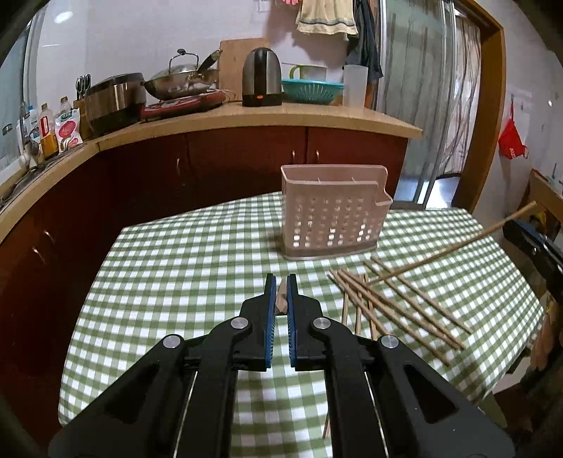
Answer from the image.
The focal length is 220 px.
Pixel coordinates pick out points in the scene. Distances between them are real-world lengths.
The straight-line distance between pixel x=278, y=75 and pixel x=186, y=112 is 14 inches.
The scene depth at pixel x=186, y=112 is 24 inches.
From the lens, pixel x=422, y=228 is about 18 inches away.
